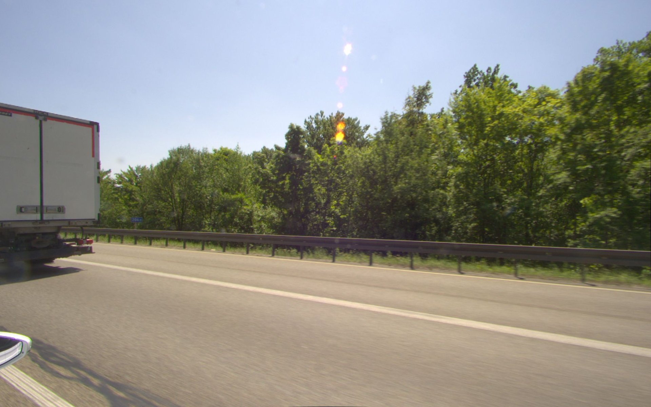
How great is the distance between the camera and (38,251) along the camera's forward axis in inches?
328

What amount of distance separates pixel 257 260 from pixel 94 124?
228 inches

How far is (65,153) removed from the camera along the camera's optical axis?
8.28m

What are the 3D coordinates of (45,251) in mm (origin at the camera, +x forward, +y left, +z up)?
(8395, 7073, -1003)

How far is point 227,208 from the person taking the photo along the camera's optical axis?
23406 mm

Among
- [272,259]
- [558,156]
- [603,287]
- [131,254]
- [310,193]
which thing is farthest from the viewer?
[310,193]

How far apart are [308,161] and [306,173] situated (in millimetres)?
2101

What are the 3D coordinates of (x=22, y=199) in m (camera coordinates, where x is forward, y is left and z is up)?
(7.57, 6.89, 0.23)

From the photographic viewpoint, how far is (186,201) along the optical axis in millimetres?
26957

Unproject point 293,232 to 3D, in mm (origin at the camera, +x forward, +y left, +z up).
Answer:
(21720, 2091, -1405)

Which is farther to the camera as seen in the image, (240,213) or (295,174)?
(240,213)

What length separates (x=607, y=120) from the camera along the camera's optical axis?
13905 millimetres

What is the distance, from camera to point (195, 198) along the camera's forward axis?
76.3 feet

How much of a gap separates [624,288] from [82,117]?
13.4 meters

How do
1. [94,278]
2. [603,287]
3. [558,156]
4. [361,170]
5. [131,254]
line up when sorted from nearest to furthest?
[603,287], [94,278], [131,254], [558,156], [361,170]

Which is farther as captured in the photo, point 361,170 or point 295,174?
point 295,174

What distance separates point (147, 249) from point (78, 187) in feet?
21.2

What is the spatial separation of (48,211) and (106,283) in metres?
2.44

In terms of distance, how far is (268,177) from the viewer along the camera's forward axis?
21.1m

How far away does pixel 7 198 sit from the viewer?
24.1 ft

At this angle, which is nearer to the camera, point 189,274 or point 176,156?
point 189,274

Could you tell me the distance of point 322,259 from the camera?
40.1 ft

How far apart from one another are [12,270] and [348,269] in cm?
905
